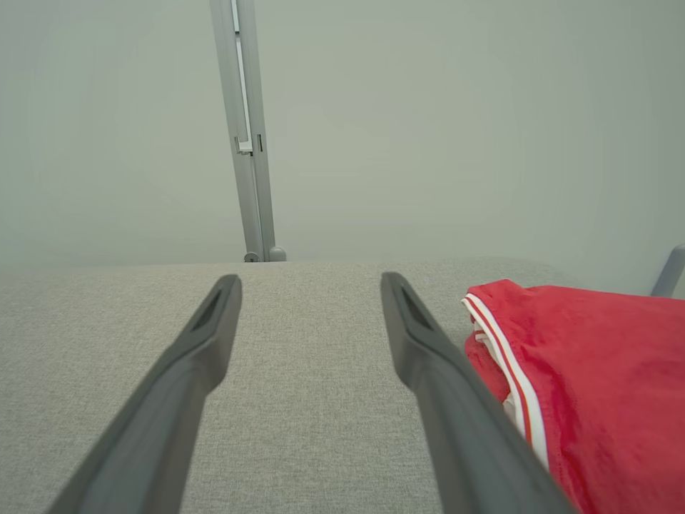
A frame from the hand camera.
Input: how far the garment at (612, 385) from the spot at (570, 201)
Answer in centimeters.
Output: Best guess: 68 centimeters.
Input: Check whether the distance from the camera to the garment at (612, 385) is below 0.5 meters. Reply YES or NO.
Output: YES
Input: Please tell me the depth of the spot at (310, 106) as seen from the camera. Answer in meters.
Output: Roughly 0.69 meters from the viewpoint.
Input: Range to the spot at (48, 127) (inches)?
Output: 26 inches.
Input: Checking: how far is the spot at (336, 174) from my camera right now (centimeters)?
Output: Around 76 centimeters.
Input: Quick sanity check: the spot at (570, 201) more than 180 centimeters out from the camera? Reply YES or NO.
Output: NO
